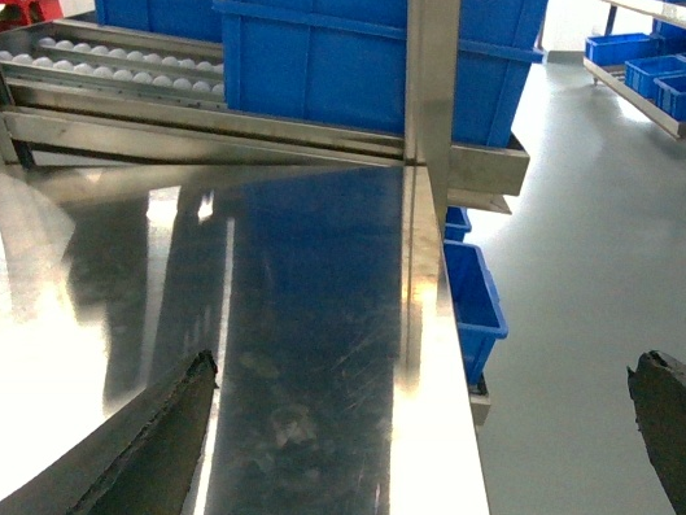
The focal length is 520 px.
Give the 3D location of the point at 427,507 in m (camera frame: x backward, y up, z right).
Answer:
(-0.295, -0.143, 0.048)

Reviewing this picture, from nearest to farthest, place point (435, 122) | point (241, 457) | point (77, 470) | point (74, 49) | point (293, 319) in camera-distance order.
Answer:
point (77, 470) → point (241, 457) → point (293, 319) → point (435, 122) → point (74, 49)

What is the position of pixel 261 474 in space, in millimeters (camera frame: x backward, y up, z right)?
(-318, -131, -49)

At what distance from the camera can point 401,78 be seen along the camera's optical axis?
0.763 meters

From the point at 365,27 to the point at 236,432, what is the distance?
0.587 m

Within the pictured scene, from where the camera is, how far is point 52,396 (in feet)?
1.237

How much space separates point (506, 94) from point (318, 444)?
62.0 cm

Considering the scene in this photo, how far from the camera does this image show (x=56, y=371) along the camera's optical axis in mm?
399

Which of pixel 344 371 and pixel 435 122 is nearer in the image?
pixel 344 371

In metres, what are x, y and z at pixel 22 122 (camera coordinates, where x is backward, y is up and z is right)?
(-0.757, 0.193, -0.456)

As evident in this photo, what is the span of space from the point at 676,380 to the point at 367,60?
74.2 cm

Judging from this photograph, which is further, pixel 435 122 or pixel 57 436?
pixel 435 122

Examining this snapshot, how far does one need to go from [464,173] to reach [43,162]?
650 millimetres

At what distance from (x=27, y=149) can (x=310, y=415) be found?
0.686 metres

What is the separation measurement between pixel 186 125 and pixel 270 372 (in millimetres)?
519

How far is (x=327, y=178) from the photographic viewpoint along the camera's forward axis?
2.347 ft

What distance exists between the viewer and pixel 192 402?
0.311 ft

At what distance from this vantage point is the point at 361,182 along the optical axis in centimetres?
70.0

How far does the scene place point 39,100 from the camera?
2.575 ft

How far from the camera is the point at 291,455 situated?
1.076ft

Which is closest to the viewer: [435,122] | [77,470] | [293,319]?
[77,470]

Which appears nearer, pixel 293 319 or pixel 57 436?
pixel 57 436

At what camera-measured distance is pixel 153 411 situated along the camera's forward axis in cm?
8.4
